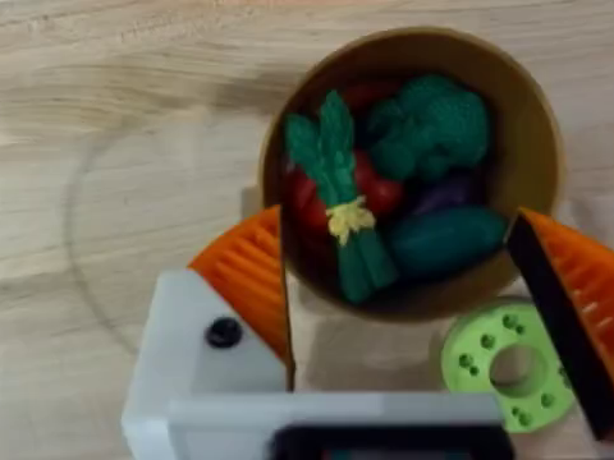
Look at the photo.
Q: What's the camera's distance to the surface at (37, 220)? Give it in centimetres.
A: About 32.5 cm
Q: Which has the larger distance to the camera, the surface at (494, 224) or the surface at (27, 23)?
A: The surface at (27, 23)
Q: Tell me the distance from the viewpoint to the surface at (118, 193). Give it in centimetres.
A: About 32.7 cm
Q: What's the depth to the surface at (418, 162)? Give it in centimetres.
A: About 26.7 cm
